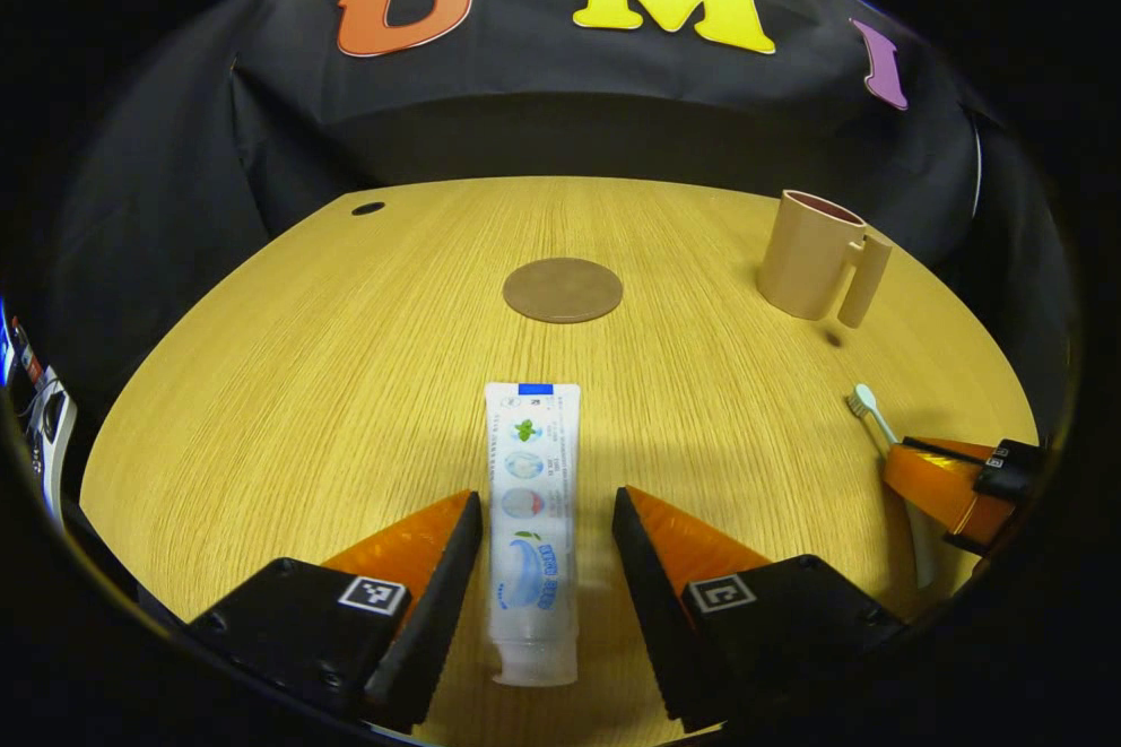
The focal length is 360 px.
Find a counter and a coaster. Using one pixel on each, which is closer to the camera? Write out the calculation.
Counter: pixel (307, 390), depth ≈ 18.7 cm
Coaster: pixel (563, 292), depth ≈ 26.8 cm
Depths: 18.7 < 26.8
Answer: counter
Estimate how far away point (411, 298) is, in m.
0.264
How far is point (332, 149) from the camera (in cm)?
45.7
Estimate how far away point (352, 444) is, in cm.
16.1
